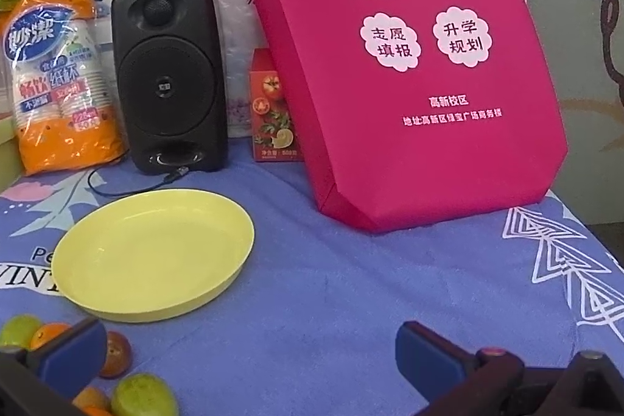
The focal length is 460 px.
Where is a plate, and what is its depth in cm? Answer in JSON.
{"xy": [157, 254], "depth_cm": 41.4}
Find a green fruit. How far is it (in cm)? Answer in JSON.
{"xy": [144, 403], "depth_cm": 23.2}
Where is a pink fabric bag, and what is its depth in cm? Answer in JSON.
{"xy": [401, 35], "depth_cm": 44.8}
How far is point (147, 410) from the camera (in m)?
0.230
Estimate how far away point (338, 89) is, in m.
0.418
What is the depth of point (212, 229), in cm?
44.5
